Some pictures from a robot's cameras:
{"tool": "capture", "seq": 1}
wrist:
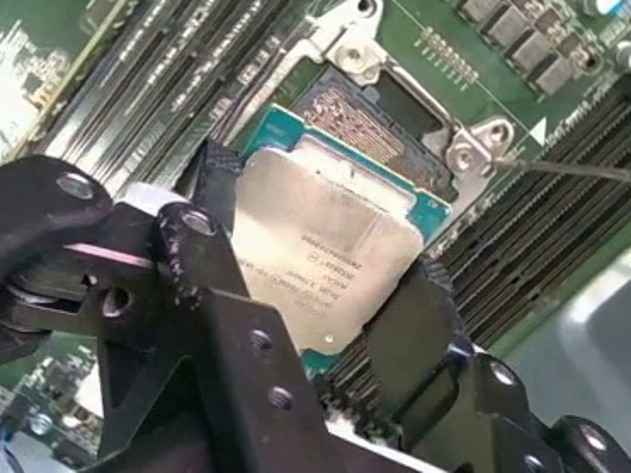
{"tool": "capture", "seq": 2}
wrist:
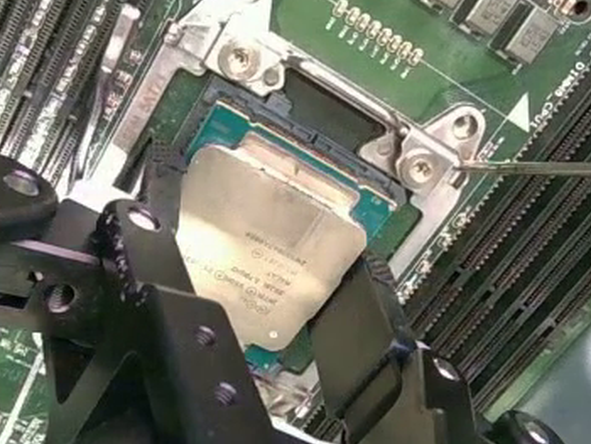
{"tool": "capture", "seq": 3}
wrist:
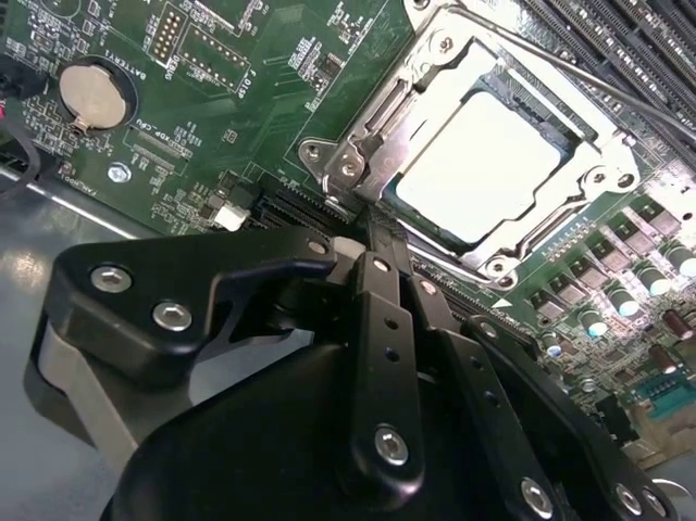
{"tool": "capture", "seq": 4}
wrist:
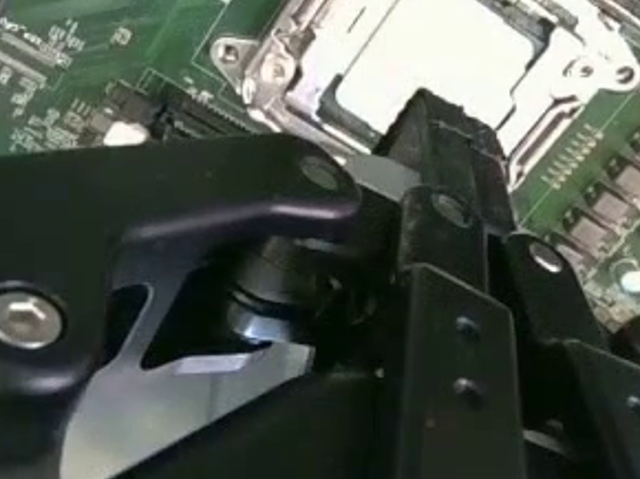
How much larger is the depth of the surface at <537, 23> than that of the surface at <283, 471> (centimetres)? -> 15.2 centimeters
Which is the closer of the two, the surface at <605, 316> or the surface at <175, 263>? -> The surface at <175, 263>
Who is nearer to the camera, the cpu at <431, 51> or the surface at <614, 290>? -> The cpu at <431, 51>
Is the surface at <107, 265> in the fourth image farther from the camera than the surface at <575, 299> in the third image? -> No
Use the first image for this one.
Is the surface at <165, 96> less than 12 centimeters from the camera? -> No
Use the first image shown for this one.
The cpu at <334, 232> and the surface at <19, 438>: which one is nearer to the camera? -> The cpu at <334, 232>
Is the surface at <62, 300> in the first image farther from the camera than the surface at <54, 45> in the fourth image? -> No
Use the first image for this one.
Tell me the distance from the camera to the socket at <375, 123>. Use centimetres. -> 20.4 centimeters
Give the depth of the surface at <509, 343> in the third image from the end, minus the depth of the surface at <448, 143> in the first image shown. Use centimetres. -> -3.2 centimeters
